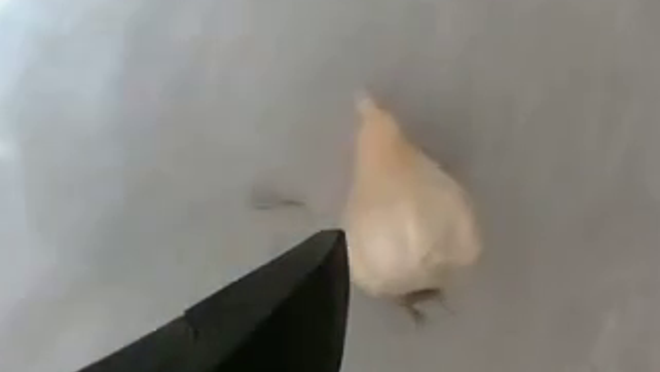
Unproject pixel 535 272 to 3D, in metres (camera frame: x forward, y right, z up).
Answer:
(0.258, 0.082, -0.035)

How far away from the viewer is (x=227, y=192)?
0.227 meters

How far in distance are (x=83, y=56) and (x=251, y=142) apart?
0.055 m

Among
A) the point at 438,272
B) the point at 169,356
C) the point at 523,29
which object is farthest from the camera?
the point at 523,29

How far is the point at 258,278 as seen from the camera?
91 mm

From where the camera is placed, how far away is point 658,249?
0.890 ft

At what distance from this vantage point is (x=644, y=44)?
25.7cm

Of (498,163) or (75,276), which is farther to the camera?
(498,163)

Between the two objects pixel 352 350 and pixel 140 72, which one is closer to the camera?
pixel 140 72

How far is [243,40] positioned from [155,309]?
9.0cm

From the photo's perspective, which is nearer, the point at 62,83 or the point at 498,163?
the point at 62,83

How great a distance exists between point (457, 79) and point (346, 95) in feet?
0.139

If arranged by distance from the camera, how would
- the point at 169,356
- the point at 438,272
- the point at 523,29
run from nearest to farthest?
the point at 169,356 < the point at 438,272 < the point at 523,29

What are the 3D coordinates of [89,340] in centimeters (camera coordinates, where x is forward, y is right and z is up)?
(22.4, -7.2, -4.7)

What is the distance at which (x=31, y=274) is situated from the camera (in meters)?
0.217

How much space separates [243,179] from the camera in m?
0.227

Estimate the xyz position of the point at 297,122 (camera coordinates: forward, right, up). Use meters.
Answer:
(0.229, -0.010, 0.022)

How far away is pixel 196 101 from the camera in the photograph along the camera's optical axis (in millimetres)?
221

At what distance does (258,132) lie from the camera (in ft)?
0.743

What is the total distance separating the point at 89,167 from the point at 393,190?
9.2cm

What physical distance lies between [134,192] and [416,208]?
0.286 ft

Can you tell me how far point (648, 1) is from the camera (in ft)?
0.836

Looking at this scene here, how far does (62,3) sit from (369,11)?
0.304 feet
